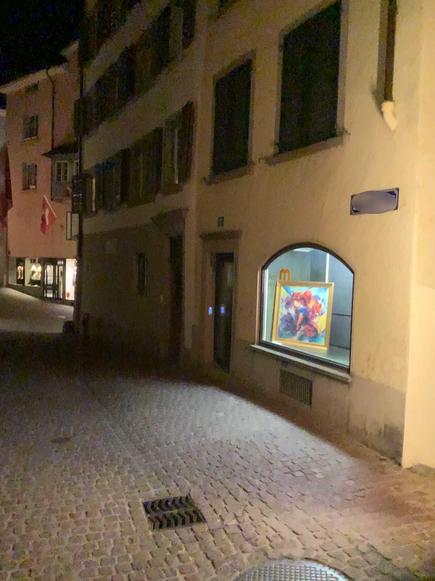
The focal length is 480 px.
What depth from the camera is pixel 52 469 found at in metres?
4.19

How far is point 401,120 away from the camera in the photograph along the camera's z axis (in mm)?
4512

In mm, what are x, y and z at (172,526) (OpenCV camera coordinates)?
(-310, 1690, 3367)

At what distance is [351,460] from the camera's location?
4598mm

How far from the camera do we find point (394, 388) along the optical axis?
4586mm

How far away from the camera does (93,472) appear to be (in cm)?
421

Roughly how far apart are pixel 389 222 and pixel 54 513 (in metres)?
3.79

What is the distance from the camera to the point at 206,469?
430cm

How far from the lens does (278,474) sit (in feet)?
13.8

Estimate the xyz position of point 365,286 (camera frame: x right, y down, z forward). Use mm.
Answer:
(1465, 18, 4766)

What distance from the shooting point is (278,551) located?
3.03m

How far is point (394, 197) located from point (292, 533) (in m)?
3.07

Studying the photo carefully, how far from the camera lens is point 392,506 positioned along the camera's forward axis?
3.68m

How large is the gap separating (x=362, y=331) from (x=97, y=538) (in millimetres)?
3024

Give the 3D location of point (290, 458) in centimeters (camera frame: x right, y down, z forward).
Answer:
(69, 165, 456)
